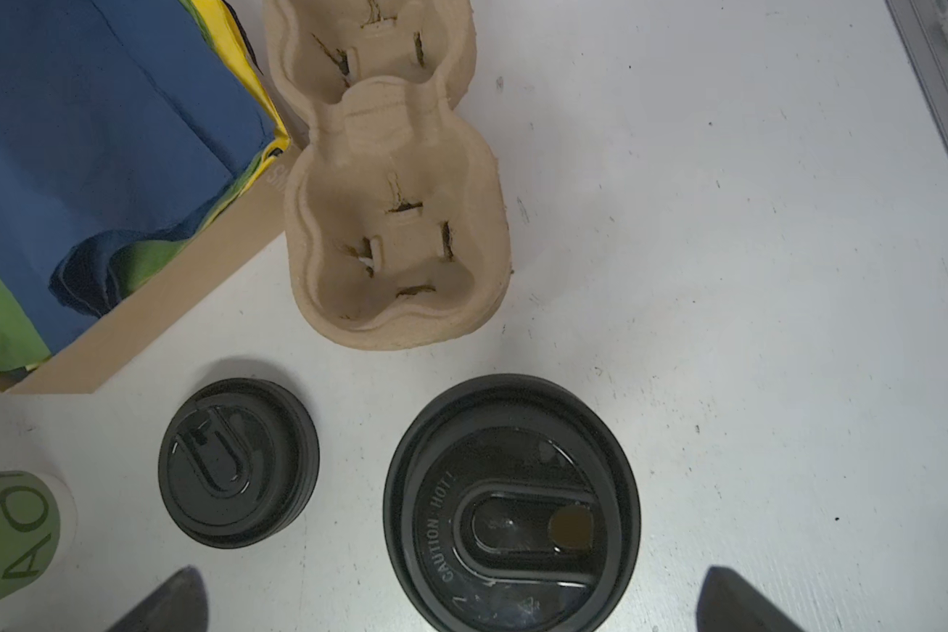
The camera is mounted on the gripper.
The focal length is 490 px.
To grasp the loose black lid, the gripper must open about 8.7 centimetres.
